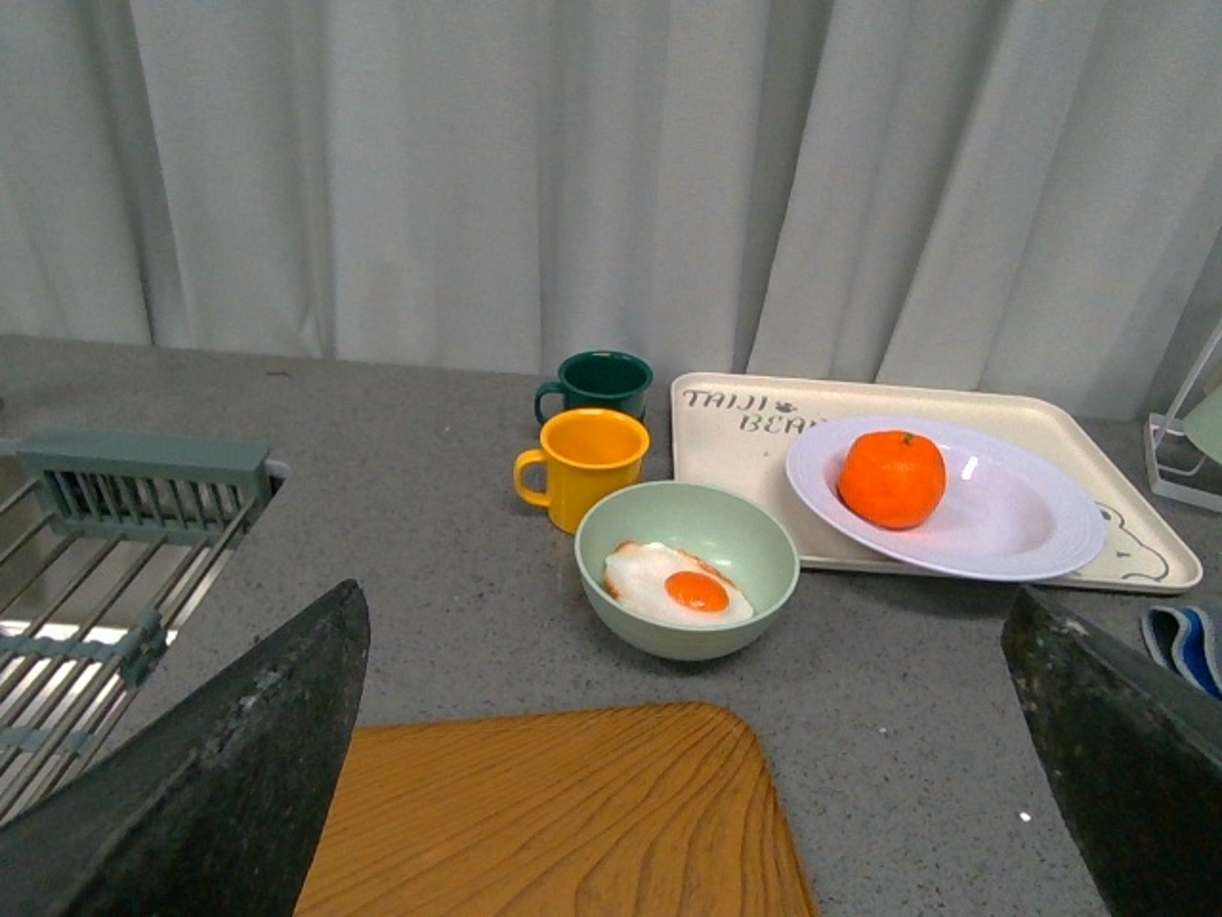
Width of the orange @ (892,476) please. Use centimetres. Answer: 7.0 centimetres
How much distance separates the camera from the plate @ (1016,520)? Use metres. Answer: 0.584 metres
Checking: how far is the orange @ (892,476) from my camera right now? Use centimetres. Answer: 53.6 centimetres
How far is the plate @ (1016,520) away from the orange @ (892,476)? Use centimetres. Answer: 12.8 centimetres
